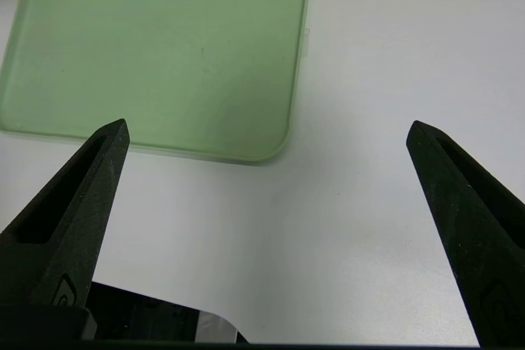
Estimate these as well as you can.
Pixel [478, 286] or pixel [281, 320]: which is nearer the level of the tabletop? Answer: pixel [281, 320]
